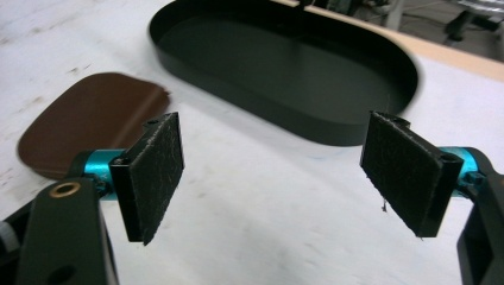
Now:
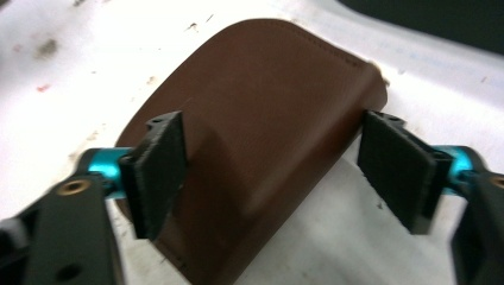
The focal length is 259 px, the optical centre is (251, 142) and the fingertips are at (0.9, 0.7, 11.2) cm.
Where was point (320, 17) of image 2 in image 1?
[151, 74]
